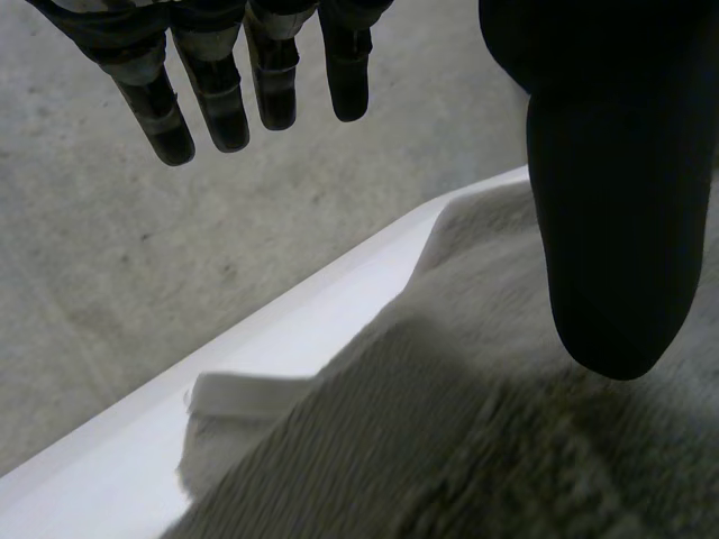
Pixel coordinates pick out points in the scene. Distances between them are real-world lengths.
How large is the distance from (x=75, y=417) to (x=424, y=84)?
0.872m

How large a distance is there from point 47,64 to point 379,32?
1.968 ft

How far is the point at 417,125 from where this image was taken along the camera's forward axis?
36.60 inches

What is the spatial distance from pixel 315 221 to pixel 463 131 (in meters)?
0.477

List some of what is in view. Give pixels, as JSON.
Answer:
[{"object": "towel", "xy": [449, 450]}, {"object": "white label", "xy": [242, 395]}]

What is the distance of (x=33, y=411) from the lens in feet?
1.639

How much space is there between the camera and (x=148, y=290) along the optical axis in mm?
587

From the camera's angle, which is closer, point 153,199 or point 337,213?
point 153,199

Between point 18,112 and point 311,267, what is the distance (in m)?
0.433

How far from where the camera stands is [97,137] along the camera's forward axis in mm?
572

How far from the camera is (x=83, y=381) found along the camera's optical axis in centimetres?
53.1

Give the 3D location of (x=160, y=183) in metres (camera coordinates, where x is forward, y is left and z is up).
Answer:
(0.611, 0.279, 0.125)

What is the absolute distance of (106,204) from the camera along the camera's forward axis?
22.39 inches

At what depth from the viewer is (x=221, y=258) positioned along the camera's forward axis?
25.60 inches

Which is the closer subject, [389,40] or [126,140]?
[126,140]

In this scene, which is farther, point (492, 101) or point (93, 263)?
point (492, 101)

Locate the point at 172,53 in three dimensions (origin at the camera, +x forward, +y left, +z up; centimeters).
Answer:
(64.1, 27.6, 32.3)

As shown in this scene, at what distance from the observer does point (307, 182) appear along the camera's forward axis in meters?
0.752
